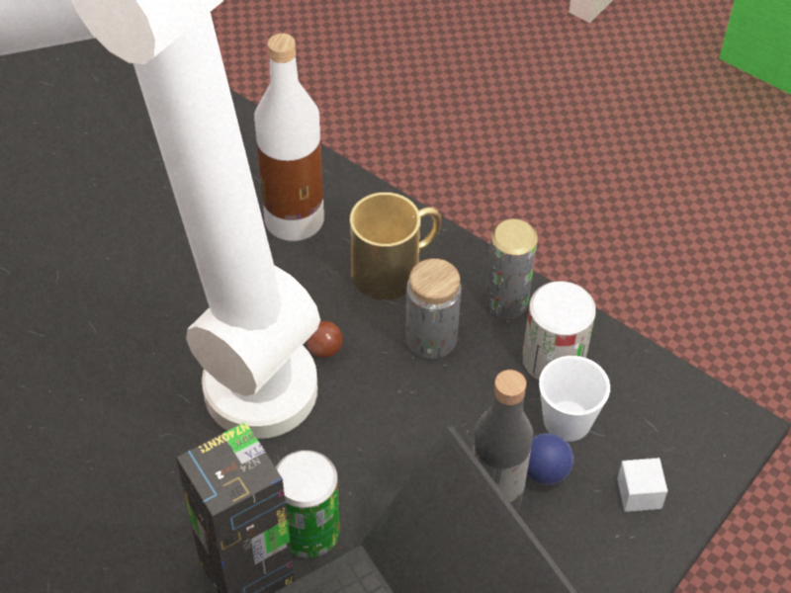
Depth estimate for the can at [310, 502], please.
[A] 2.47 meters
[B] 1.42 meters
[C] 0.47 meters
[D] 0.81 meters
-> [B]
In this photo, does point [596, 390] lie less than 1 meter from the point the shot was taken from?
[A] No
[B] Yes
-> [A]
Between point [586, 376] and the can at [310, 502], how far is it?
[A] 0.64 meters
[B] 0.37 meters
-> [B]
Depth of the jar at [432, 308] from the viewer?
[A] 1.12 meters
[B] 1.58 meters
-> [B]
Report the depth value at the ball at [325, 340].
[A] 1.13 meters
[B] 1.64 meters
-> [B]
